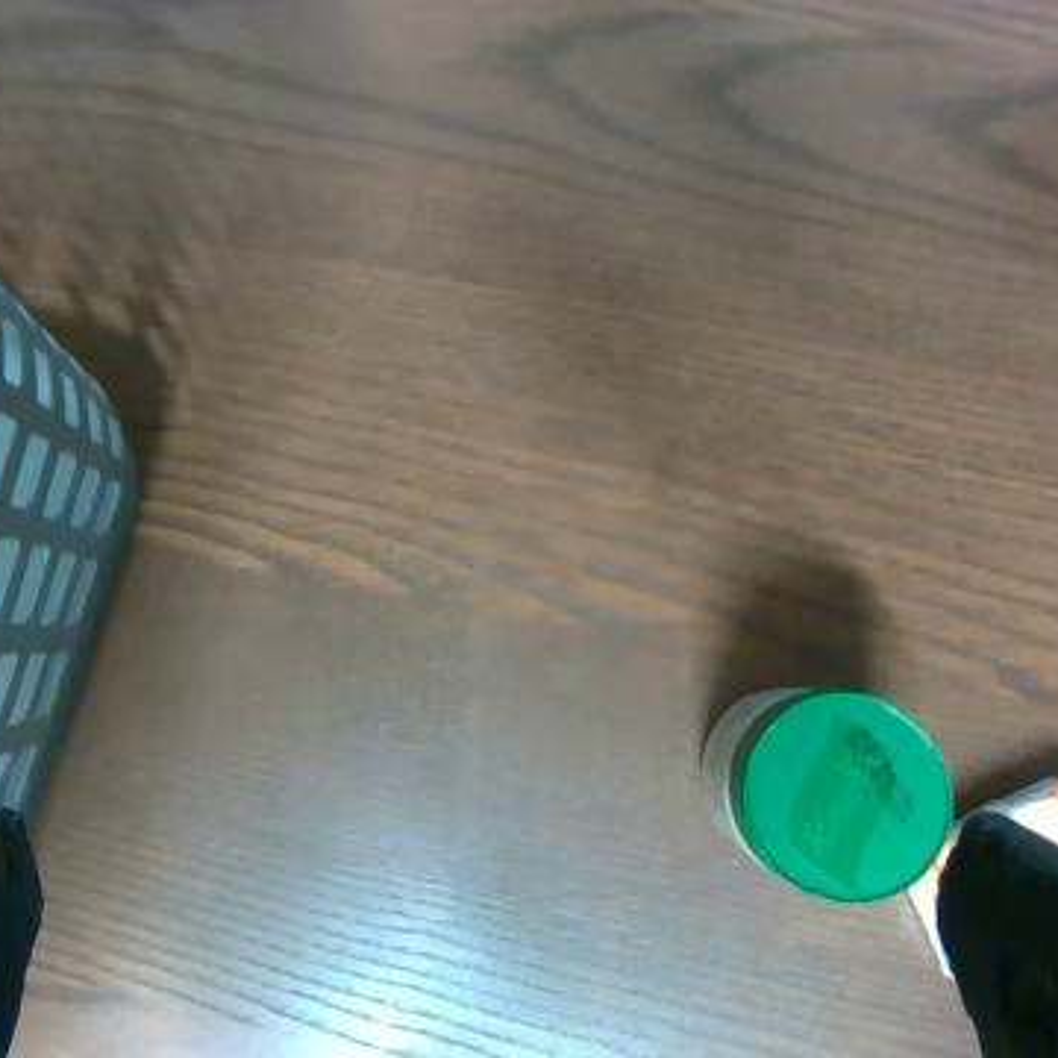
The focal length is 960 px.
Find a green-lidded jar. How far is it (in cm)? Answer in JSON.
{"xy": [821, 765], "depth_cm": 30.3}
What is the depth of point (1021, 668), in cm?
38.3
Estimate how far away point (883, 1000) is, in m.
0.368
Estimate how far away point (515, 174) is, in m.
0.431
